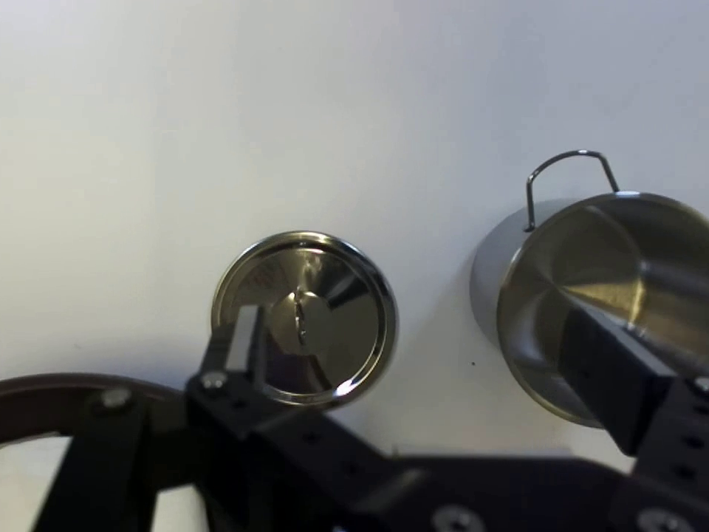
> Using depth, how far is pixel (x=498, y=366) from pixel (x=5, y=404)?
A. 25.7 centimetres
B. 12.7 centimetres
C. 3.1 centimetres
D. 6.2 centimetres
A.
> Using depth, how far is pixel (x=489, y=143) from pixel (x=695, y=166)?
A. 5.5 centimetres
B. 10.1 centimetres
B.
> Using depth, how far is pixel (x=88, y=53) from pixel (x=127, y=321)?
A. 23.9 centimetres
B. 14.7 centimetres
B.
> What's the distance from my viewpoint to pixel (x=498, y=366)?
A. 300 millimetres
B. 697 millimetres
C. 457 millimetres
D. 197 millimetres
A.
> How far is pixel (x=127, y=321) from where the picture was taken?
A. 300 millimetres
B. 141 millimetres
A.
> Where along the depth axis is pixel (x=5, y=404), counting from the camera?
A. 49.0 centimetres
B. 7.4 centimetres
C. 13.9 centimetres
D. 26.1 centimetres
D.
